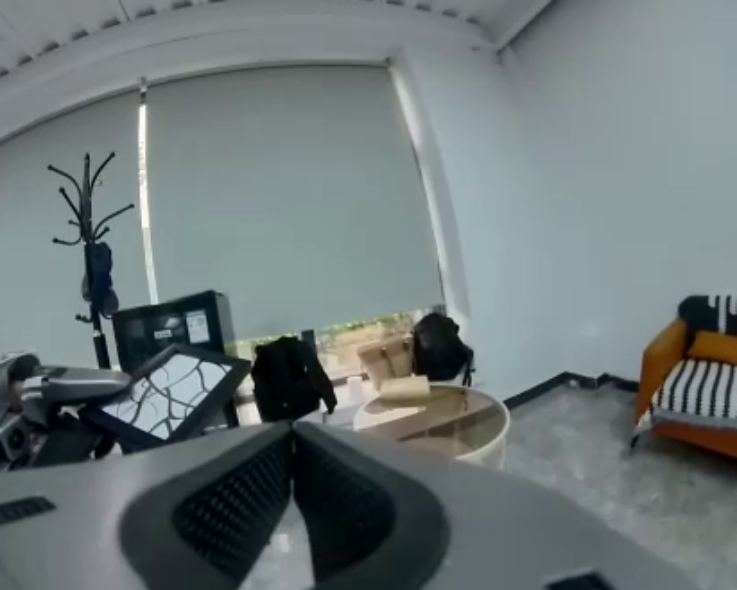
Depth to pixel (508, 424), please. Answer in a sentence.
Measured from the camera, pixel (508, 424) is 924 mm away.
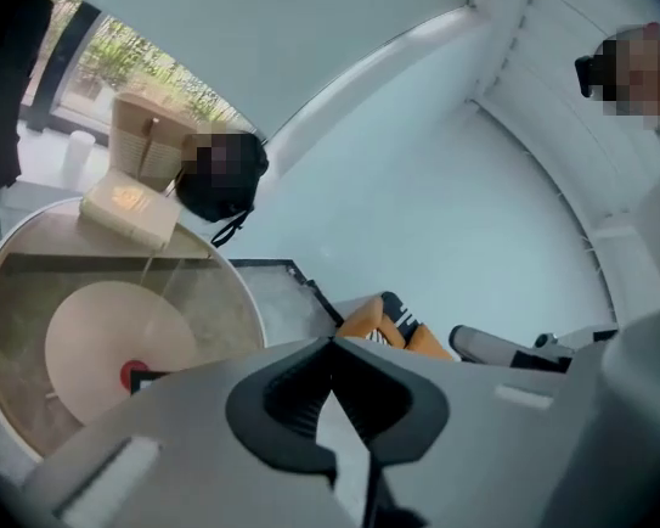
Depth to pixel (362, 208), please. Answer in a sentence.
Measured from the camera, pixel (362, 208) is 1732 mm away.
